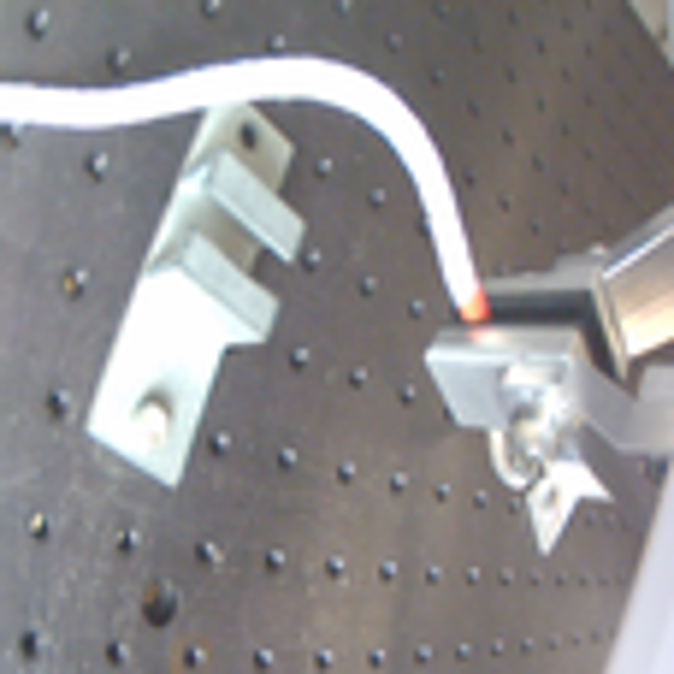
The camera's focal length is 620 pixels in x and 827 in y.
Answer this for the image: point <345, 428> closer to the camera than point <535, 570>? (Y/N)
Y
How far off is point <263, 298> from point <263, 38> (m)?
0.074 m
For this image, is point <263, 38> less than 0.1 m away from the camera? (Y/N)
N
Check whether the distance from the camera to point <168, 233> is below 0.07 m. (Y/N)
N
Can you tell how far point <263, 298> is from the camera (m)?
0.158 m
